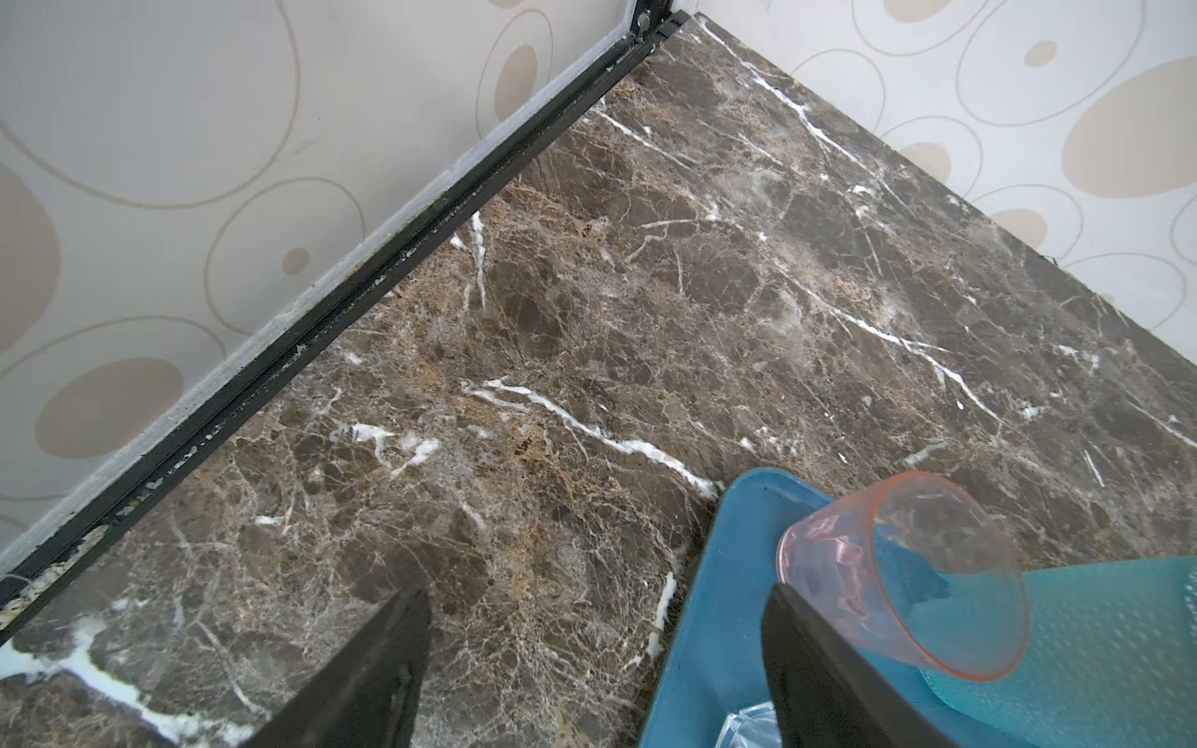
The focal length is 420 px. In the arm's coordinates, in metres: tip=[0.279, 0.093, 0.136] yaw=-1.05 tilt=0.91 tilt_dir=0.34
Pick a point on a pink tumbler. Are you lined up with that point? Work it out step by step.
Pink tumbler: pixel (862, 570)
Going straight down, the gripper lands at: (533, 595)
Offset right in the image ≈ 0.126 m
Offset up in the image ≈ 0.008 m
Image right, in the arm's axes = (cos(yaw), sin(yaw)) = (cos(-1.05), sin(-1.05)) = (0.498, -0.867)
Image up, in the arm's axes = (-sin(yaw), cos(yaw)) = (0.867, 0.498)
Move = offset right * image right + offset up * image up = 0.126 * (0.498, -0.867) + 0.008 * (0.867, 0.498) = (0.070, -0.105) m
Target = tip + move = (0.279, 0.093) + (0.070, -0.105) = (0.349, -0.012) m
Distance to move = sqrt(0.070^2 + (-0.105)^2) = 0.126 m
Lined up (within 0.02 m)? 0.126 >= 0.02, so no
